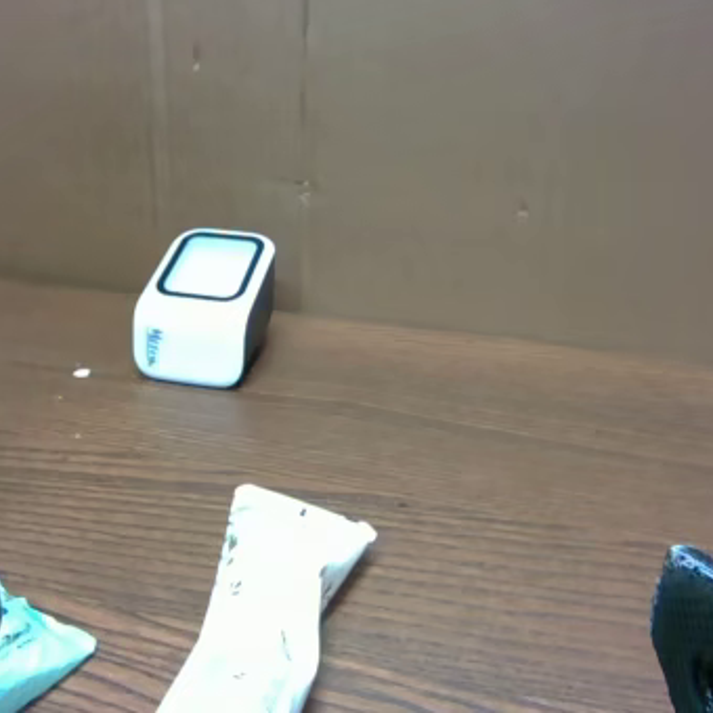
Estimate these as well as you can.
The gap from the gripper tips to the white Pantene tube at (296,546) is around 0.249 metres.
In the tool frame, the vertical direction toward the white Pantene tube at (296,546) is down.
